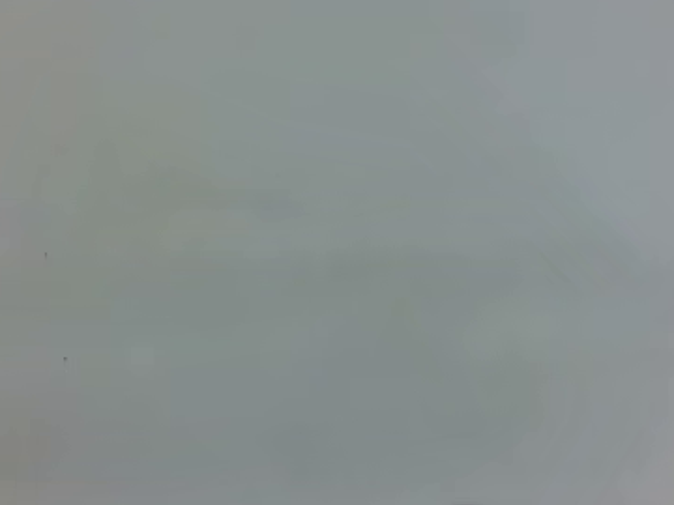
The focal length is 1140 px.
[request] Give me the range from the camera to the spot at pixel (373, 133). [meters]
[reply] Roughly 0.591m.
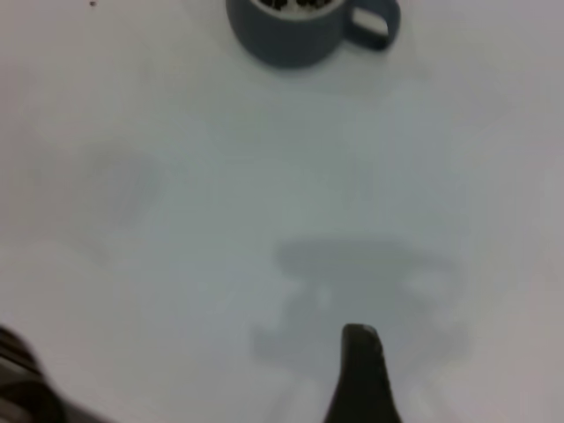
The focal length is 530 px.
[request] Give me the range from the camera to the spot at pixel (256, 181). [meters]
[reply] Roughly 0.402m.
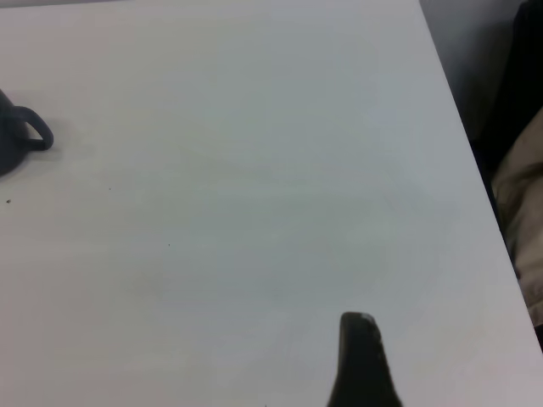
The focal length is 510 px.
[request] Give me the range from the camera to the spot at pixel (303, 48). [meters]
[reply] Roughly 0.667m.
